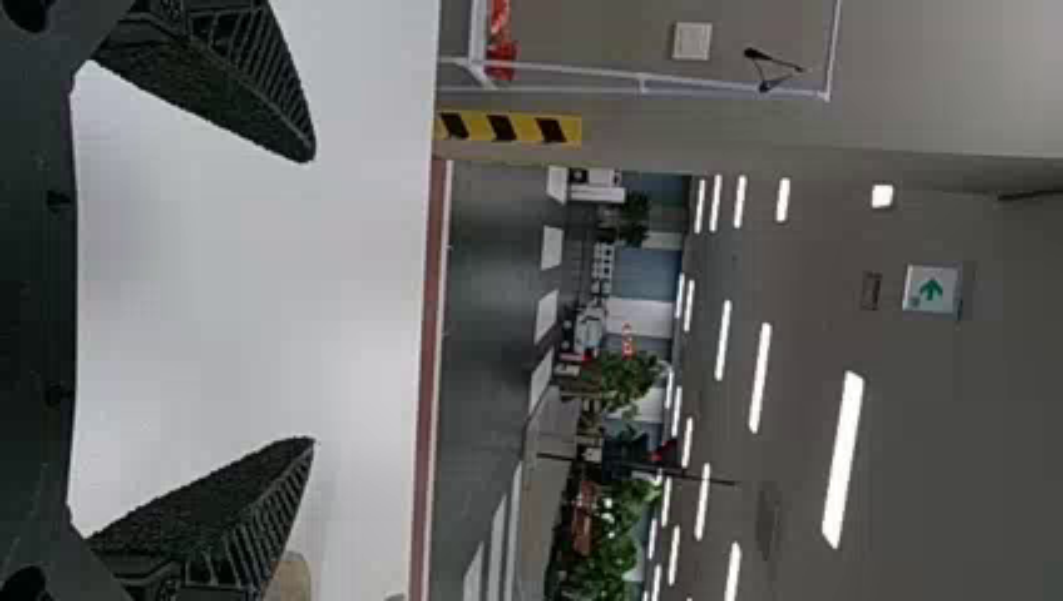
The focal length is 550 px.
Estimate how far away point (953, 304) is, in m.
2.66
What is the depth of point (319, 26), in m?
0.34
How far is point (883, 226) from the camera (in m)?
3.62
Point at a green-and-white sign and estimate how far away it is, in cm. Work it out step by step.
Location: (931, 291)
Edges: (906, 287), (956, 291)
Span in the image = sqrt((956 - 906)**2 + (291 - 287)**2) = 50 px
True span ~ 23.1 cm
Depth = focal length * true span / span in the image = 550 * 23.1 / 50 = 254.1 cm
